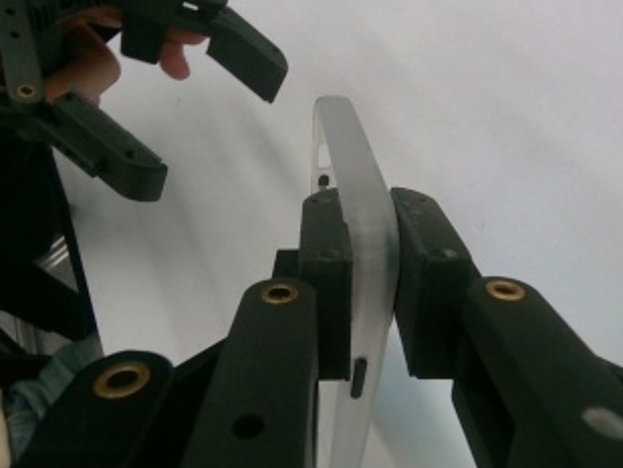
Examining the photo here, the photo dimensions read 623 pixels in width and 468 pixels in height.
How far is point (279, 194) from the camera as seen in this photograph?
0.300 metres

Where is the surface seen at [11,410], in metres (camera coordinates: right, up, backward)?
(-0.220, -0.130, -0.331)

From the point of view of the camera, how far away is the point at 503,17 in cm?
28.3

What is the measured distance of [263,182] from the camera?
31.0 cm

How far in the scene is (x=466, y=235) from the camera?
0.769 feet

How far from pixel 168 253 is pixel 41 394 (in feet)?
0.575

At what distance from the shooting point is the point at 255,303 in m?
0.073

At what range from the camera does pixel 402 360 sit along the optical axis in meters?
0.222

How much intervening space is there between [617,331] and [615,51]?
16.2cm

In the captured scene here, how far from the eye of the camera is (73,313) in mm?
540

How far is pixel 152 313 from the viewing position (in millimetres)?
304

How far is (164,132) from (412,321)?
0.342 metres

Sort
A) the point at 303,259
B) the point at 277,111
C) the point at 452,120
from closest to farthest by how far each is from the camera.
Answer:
the point at 303,259 < the point at 452,120 < the point at 277,111

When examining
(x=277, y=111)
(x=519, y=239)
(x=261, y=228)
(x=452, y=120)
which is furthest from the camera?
(x=277, y=111)

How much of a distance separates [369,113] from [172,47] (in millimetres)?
135

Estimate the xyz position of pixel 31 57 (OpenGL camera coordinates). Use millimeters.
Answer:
(-93, 59, -151)

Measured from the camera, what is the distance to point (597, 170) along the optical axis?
0.219 metres

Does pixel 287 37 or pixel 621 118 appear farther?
pixel 287 37

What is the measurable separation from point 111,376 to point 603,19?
1.032 feet

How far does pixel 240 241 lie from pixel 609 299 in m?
0.213

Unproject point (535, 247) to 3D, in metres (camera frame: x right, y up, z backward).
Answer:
(0.114, -0.007, -0.217)

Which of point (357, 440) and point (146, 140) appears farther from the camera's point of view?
point (146, 140)

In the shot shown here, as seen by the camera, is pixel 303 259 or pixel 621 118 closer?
pixel 303 259
